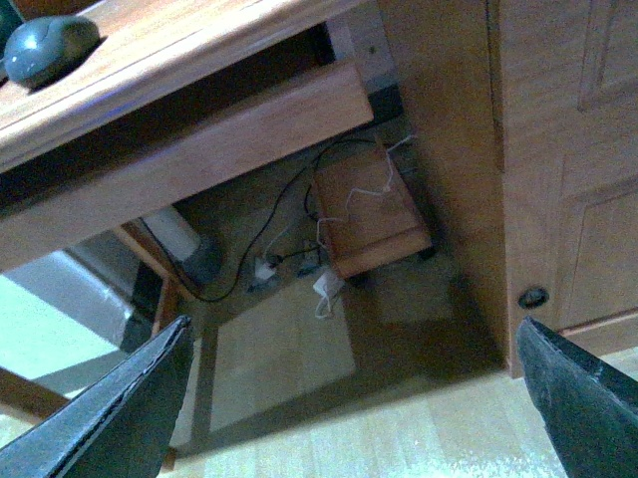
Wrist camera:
Input: Which one is less deep in the scene, the spot at pixel x=109, y=438 or the spot at pixel x=521, y=404?
Output: the spot at pixel x=109, y=438
Input: How far off is the spot at pixel x=246, y=273 from whoever took this picture? No need to be exact.
Output: 1245 millimeters
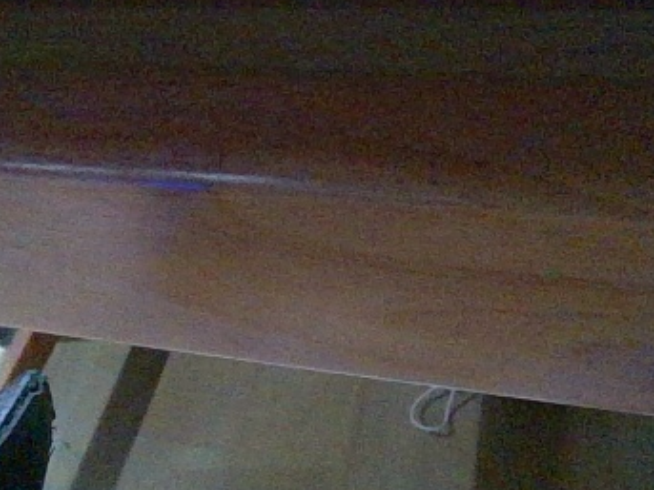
Input: Which one is less deep in the scene, the spot at pixel x=79, y=298 or the spot at pixel x=4, y=475?
Output: the spot at pixel x=4, y=475
Input: How far off is the spot at pixel x=416, y=344 from whoever took this picture? No need to be exact.
Output: 109 millimeters
